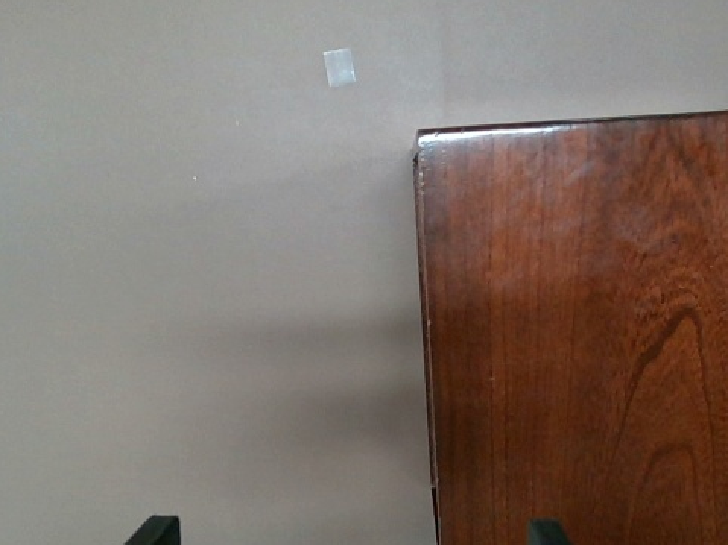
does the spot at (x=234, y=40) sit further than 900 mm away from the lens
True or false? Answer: False.
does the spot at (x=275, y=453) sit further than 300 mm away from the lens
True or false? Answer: True.
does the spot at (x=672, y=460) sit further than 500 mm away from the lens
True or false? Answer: False.
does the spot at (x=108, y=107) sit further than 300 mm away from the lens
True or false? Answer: True.
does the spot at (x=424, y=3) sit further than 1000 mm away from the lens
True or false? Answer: False.
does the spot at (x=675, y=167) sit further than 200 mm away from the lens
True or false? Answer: True.
